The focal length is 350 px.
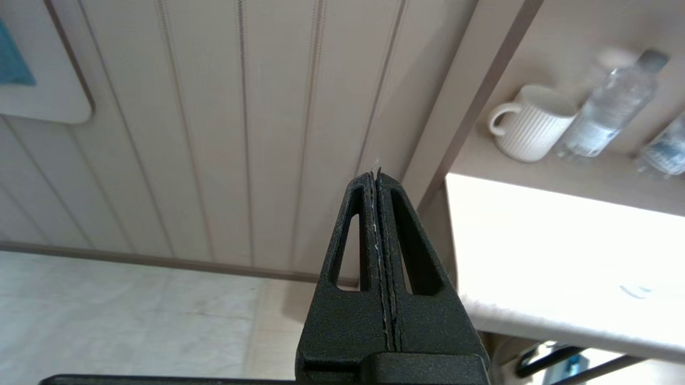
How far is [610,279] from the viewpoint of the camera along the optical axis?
436mm

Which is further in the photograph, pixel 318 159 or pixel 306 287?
pixel 306 287

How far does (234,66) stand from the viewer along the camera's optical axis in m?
0.638

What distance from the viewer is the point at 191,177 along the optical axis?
2.889ft

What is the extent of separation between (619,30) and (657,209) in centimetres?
28.5

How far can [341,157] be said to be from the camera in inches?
31.10

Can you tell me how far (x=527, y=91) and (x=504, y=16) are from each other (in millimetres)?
214

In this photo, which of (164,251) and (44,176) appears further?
(164,251)

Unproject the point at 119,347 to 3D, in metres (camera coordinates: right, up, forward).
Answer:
(-0.650, -0.435, 1.000)

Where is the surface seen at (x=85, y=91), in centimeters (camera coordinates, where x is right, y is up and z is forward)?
(-52.4, 21.6, 70.1)

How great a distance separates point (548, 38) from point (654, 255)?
0.357 meters

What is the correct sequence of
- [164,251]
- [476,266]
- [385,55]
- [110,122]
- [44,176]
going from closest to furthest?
[476,266] < [385,55] < [110,122] < [44,176] < [164,251]

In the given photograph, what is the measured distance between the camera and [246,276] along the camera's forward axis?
3.925 ft

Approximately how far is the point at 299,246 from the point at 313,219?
15.5cm

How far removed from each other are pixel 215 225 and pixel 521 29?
3.032 ft

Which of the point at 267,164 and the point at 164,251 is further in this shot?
the point at 164,251

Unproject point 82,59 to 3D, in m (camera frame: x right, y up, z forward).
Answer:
(-0.490, 0.260, 0.648)

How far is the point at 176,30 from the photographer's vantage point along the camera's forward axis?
59.2cm

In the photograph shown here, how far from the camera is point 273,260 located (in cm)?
116.9

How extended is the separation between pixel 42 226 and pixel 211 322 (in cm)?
63.4

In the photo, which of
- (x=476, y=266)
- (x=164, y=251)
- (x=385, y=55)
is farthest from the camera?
(x=164, y=251)

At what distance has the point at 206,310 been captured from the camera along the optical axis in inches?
43.55

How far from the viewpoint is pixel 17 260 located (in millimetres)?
1126
